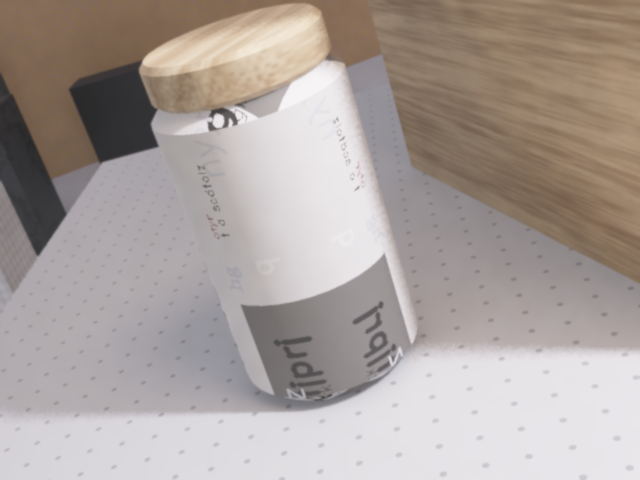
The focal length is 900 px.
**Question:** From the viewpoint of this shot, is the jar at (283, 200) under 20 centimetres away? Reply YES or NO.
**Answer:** NO

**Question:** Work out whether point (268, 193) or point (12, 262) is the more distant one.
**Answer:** point (12, 262)

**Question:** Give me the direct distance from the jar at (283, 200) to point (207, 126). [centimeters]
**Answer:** 3.2

